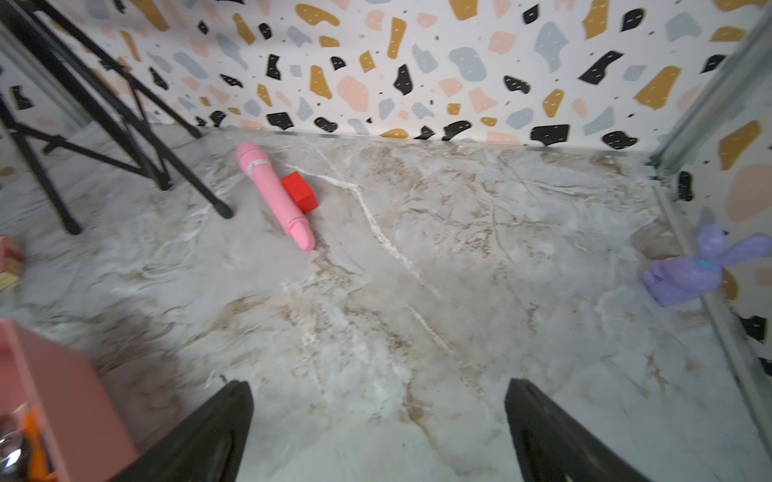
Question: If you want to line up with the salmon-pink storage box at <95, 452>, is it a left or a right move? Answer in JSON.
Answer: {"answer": "left"}

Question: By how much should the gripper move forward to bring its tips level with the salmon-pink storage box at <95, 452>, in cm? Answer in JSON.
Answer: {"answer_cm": 5.7}

